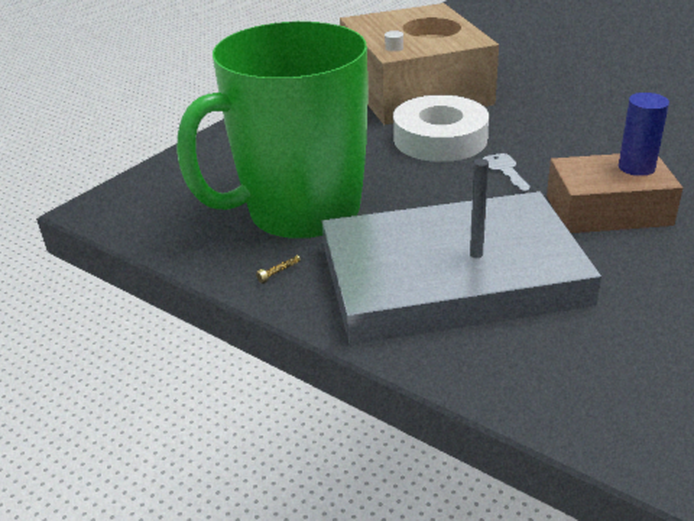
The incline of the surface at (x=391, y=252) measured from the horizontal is 0°.
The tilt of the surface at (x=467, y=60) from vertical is 0°.
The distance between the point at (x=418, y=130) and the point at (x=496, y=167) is 6.0 centimetres.
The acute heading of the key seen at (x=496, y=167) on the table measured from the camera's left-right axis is 73°.
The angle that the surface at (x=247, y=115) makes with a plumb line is 2°.
